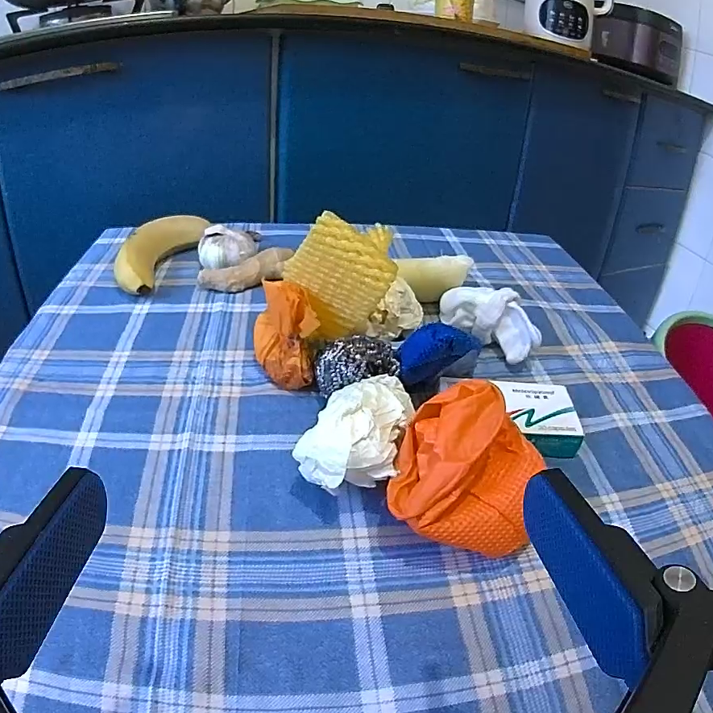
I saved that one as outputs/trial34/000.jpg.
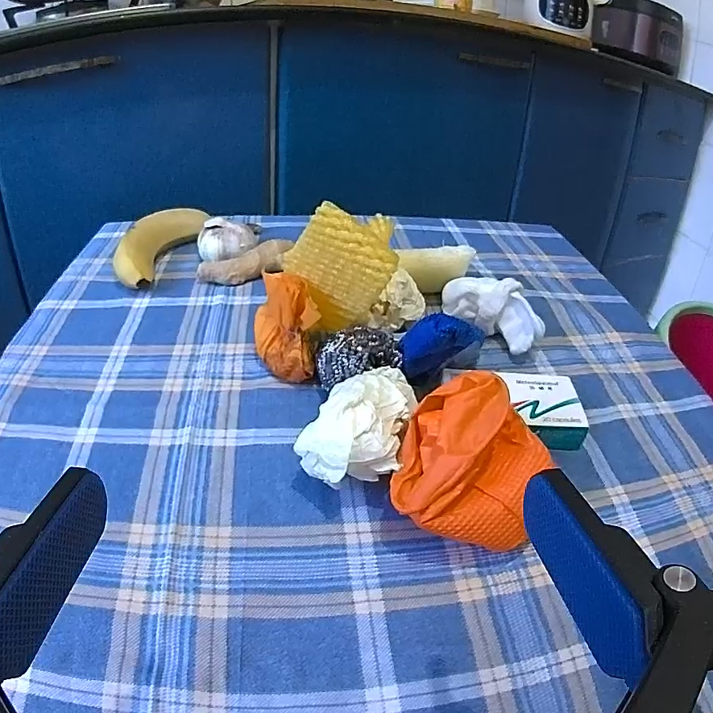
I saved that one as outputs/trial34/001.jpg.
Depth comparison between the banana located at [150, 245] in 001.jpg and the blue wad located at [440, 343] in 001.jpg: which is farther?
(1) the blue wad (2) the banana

(2) the banana

